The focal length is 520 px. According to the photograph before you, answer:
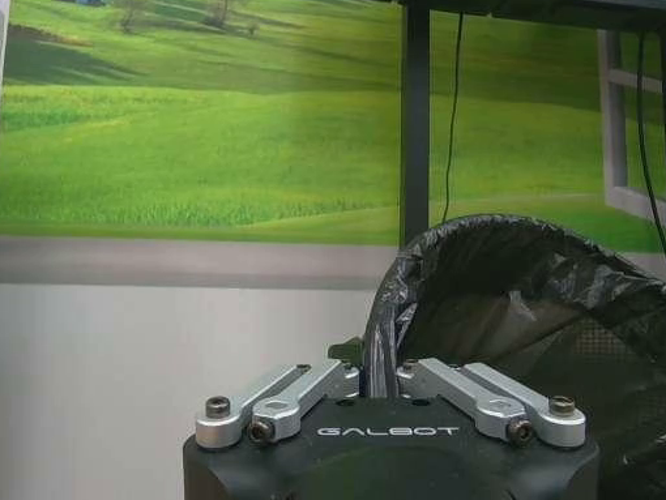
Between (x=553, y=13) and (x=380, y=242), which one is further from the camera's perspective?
(x=380, y=242)

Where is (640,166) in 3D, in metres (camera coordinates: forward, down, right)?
(1.042, -0.174, 0.639)

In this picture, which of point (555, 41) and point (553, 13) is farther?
point (555, 41)

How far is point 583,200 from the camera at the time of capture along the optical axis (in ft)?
3.359

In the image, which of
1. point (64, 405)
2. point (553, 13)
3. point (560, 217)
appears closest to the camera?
point (553, 13)

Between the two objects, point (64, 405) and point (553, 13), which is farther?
point (64, 405)

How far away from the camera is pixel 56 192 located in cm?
93.7

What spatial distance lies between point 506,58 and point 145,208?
2.539 feet

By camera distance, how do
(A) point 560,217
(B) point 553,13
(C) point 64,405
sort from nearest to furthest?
(B) point 553,13 < (C) point 64,405 < (A) point 560,217

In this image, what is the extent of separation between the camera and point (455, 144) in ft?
3.315

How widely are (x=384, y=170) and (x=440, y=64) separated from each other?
0.821 feet

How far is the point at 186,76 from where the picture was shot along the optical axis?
0.975 m

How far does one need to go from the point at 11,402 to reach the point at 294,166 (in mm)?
648

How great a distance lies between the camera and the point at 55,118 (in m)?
0.948

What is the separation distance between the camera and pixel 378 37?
101.5 cm

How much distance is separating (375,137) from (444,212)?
0.198m

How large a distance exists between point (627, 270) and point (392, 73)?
2.689 ft

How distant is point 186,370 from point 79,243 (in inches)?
11.79

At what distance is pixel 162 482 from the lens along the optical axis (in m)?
0.913

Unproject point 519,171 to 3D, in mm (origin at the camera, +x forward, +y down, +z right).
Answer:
(1017, -158, 373)

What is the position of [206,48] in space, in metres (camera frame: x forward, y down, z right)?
(0.983, -0.389, -0.244)

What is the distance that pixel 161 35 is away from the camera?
97.7 cm

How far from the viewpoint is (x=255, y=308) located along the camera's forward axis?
0.951 metres
